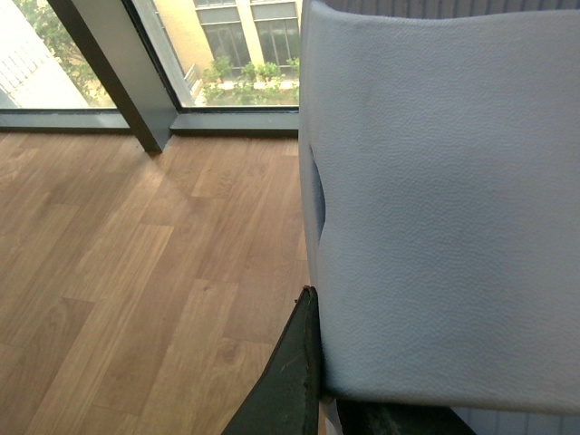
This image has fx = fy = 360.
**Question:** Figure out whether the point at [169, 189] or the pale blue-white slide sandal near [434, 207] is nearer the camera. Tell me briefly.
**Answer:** The closer one is the pale blue-white slide sandal near [434, 207].

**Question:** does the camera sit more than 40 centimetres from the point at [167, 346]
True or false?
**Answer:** true

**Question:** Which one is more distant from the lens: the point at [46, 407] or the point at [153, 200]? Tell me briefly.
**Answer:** The point at [153, 200], it's more distant.

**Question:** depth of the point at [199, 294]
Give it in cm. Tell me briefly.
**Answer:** Its depth is about 80.9 centimetres.

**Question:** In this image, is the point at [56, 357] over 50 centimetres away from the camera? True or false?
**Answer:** true

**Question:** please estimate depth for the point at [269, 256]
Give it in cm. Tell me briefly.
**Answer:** The depth is 84.4 centimetres.

